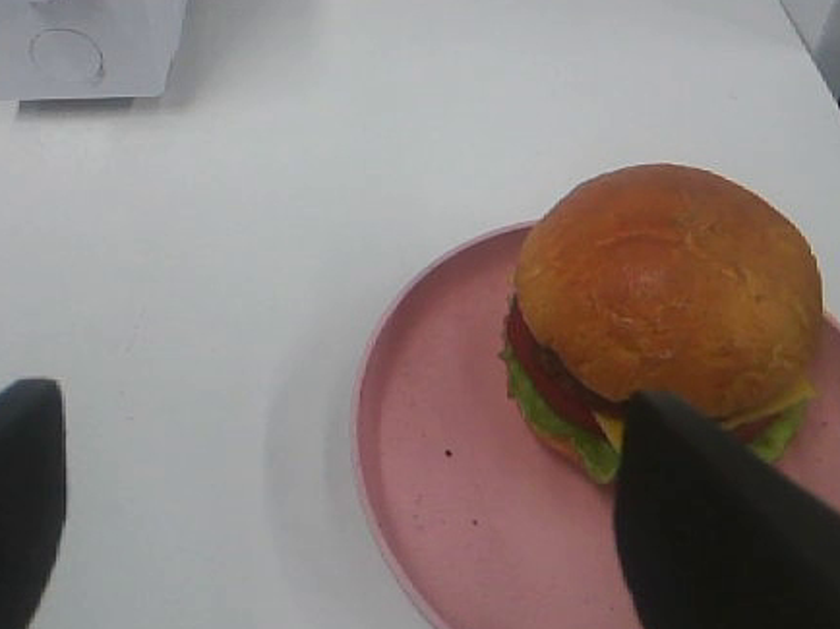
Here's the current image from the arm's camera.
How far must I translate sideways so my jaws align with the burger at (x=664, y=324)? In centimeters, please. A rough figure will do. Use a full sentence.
In the left-right direction, the burger at (x=664, y=324) is displaced from the claw by 11 centimeters to the right.
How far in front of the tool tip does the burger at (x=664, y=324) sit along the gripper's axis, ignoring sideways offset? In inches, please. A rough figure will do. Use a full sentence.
Moving straight along its axis, the tool tip reaches the level of the burger at (x=664, y=324) after 7 inches.
